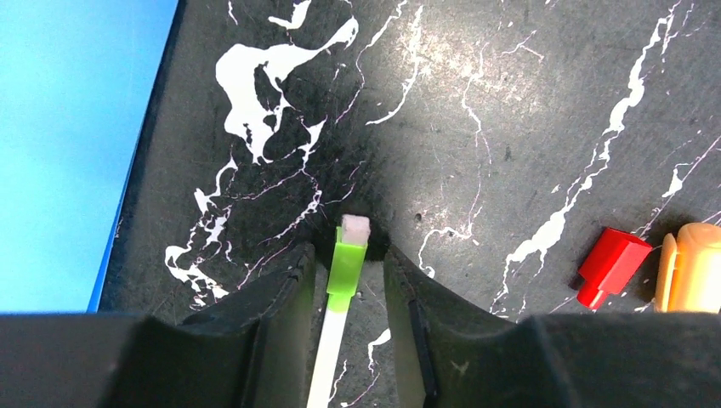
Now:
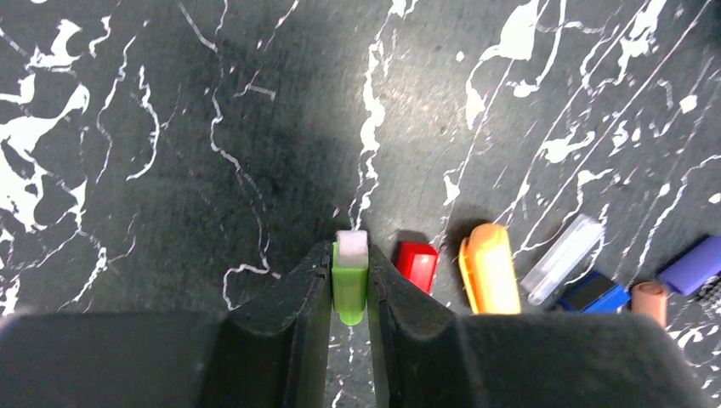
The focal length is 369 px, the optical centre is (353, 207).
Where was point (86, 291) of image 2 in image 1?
[289, 231]
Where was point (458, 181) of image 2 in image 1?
[686, 175]
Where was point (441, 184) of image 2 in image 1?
[668, 175]
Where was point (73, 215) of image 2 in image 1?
[302, 153]
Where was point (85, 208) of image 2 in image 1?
[315, 148]
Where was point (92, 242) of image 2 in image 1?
[311, 183]
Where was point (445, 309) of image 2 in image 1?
on the gripper
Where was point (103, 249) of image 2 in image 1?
[319, 192]
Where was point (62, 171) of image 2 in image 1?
[306, 106]
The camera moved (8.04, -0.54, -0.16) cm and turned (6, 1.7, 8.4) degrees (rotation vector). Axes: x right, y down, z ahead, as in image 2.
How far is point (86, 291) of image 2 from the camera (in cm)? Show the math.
In image 1: (289, 231)
Lens distortion: small
Corrected for the turn = (289, 231) rotated by (-6, -1.7, -8.4) degrees = (284, 280)
Shift in x = 284 − 86 = 198 px
Pixels from centre = 284 − 353 = -69 px
Depth = (focal length × move right − pixels from centre × move ahead) ÷ shift = (369 × 8.04 − (-69) × (-0.16)) ÷ 198 = (2966.76 − 11.04) ÷ 198 = 2955.72 ÷ 198 = 14.9 cm
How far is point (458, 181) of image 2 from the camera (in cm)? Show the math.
In image 1: (686, 175)
Lens distortion: small
Corrected for the turn = (686, 175) rotated by (-6, -1.7, -8.4) degrees = (658, 168)
Shift in x = 658 − 458 = 200 px
Pixels from centre = 658 − 353 = 305 px
Depth = (focal length × move right − pixels from centre × move ahead) ÷ shift = (369 × 8.04 − 305 × (-0.16)) ÷ 200 = (2966.76 − (-48.8)) ÷ 200 = 3015.56 ÷ 200 = 15.1 cm
